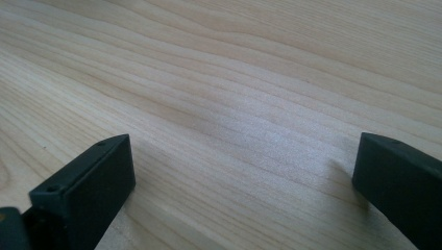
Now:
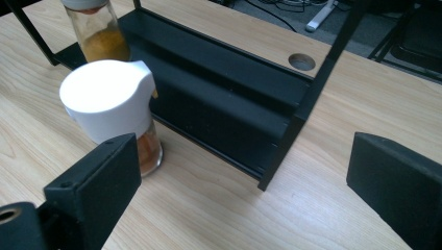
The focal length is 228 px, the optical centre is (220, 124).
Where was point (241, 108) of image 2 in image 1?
out of view
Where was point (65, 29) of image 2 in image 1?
out of view
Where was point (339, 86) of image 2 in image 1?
out of view
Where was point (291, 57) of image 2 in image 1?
out of view
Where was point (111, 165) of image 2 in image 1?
on the gripper
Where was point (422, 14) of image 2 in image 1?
out of view
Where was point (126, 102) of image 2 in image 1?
out of view
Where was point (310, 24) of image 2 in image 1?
out of view
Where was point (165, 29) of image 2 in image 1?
out of view
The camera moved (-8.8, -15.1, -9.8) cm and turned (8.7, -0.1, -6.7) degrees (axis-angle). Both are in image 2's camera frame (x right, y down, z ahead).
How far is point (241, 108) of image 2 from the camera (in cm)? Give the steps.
Same point in image 1: out of view, so can't triangulate
Estimated depth ≈ 32.4 cm
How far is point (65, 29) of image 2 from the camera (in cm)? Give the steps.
Same point in image 1: out of view, so can't triangulate
Estimated depth ≈ 43.6 cm
